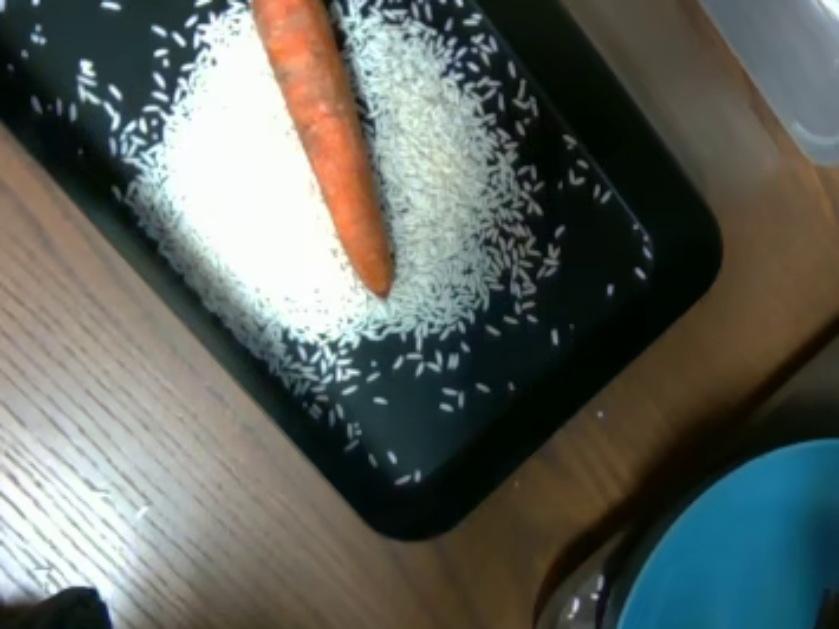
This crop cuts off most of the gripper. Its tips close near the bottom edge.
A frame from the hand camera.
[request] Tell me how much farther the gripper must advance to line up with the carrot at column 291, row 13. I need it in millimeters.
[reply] 235
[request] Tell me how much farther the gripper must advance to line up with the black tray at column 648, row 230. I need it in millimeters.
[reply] 261
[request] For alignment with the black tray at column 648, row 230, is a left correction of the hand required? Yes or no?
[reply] No
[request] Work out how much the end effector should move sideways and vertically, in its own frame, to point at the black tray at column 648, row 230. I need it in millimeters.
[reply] 83 right, 29 down
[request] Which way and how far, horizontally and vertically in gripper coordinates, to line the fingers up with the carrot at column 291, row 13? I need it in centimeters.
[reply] 6.2 left, 6.1 up
